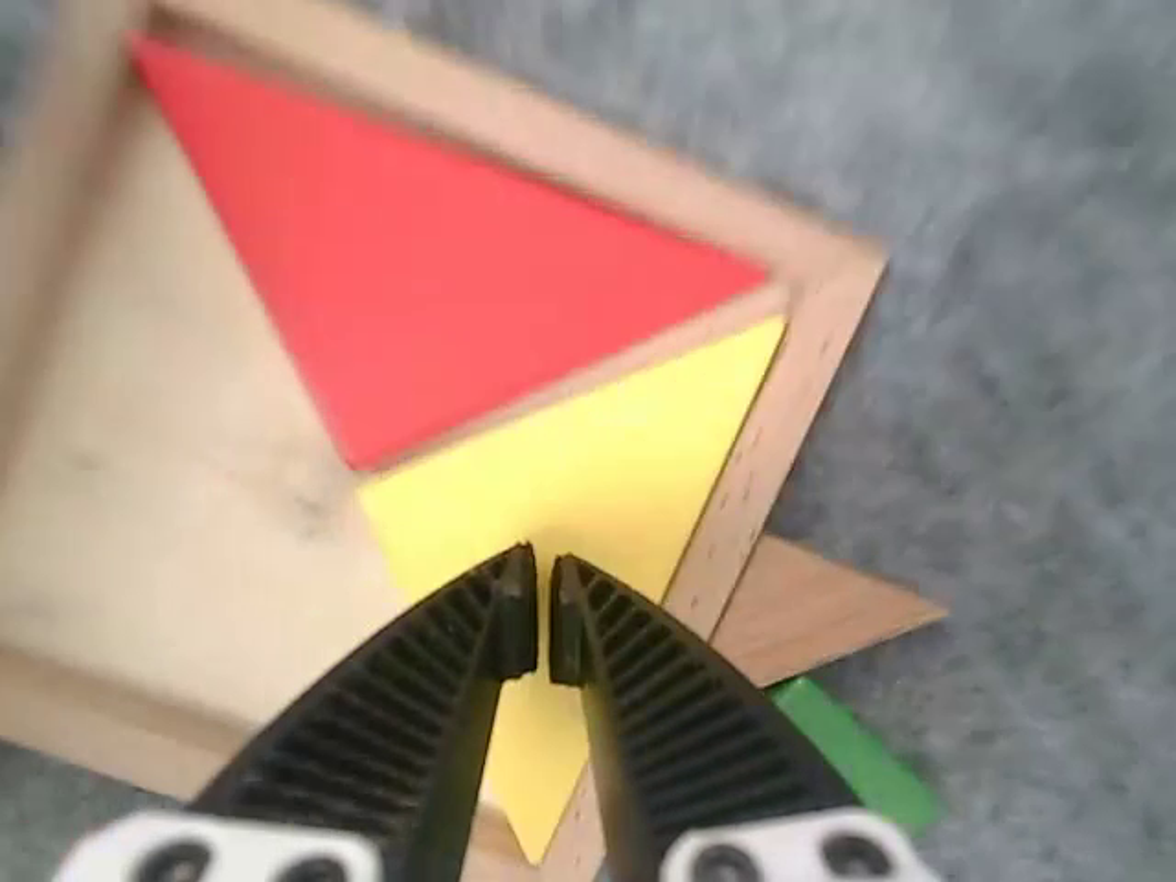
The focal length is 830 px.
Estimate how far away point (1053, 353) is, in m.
0.134
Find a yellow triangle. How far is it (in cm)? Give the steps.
Position in the image: (601, 476)
Edge pixels: (396, 470), (663, 594)
Apparent span = √((663 - 396)² + (594 - 470)²) = 294 px
Actual span ≈ 4.5 cm
Distance = focal length · actual span / apparent span = 830 · 4.5 / 294 = 12.7 cm
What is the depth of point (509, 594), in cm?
10.9
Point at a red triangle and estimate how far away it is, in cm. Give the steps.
Position in the image: (434, 283)
Edge pixels: (338, 444), (454, 148)
Apparent span = √((454 - 338)² + (444 - 148)²) = 318 px
Actual span ≈ 4.6 cm
Distance = focal length · actual span / apparent span = 830 · 4.6 / 318 = 12.0 cm
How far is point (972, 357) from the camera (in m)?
0.134
